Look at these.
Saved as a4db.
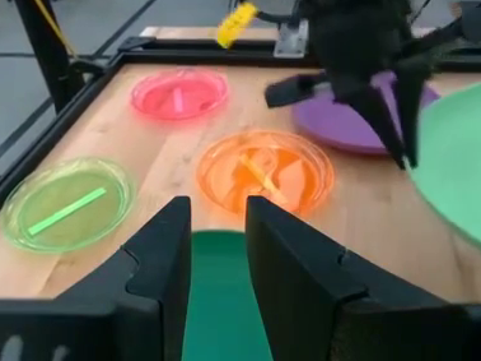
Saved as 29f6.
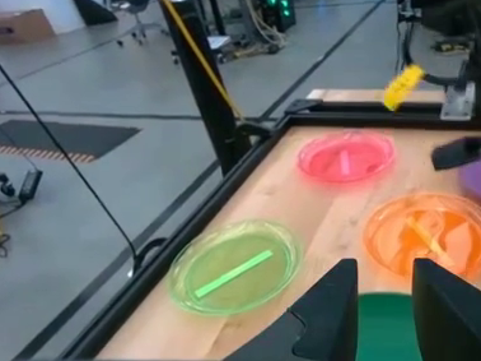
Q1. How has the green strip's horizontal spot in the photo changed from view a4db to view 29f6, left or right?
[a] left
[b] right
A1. [b] right

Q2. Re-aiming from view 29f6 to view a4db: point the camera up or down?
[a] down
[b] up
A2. [a] down

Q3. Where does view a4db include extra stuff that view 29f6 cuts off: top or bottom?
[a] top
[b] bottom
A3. [b] bottom

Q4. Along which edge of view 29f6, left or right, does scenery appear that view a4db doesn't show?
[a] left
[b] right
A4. [a] left

